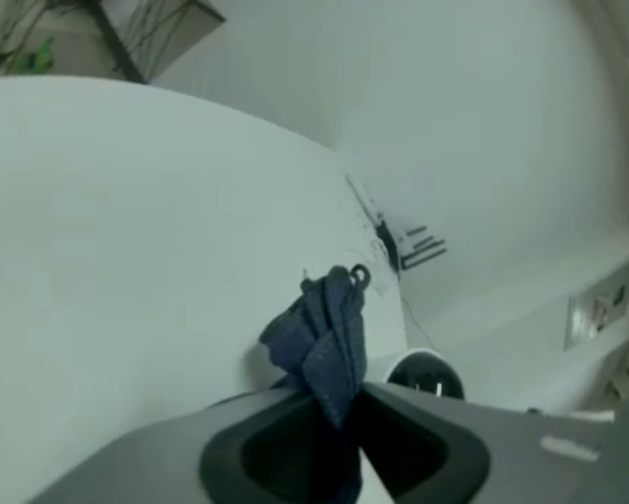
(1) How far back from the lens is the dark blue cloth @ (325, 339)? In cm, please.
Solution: It's about 9.4 cm away.
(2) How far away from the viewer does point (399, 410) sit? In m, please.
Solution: Point (399, 410) sits about 0.064 m away.
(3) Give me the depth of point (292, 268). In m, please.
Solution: That's 0.221 m.
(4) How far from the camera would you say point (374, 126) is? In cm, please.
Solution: It's roughly 83.6 cm from the lens.
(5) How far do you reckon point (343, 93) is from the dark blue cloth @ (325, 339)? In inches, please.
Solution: 40.2 in
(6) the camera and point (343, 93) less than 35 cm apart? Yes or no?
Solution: No.
